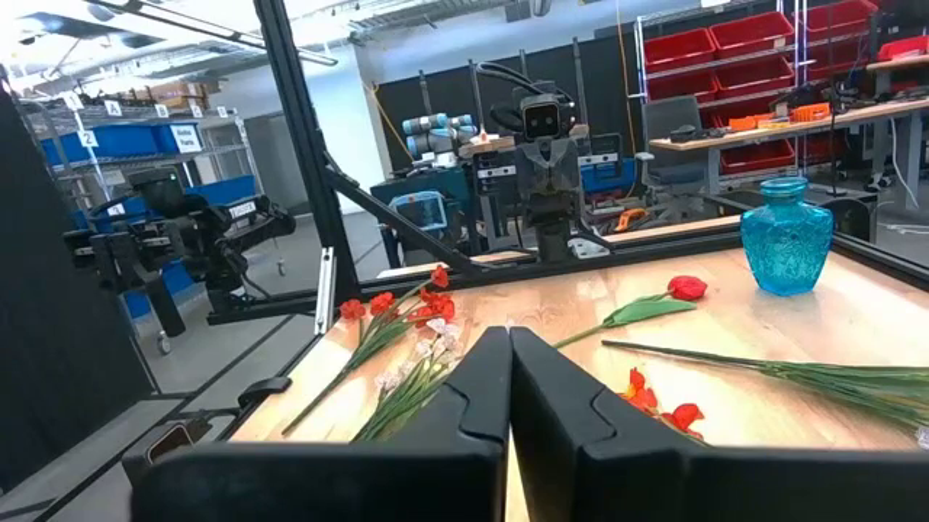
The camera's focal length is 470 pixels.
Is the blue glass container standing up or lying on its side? Standing upright
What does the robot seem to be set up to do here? It seems to be set up to arrange artificial-looking flowers in a vase.
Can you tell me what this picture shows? A black gripper reaches over a light wooden tabletop with loose red, orange and white flowers and a blue glass vase, with robot arms and shelves of blue and red bins in the workshop behind.
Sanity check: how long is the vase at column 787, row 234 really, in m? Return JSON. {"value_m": 0.134}
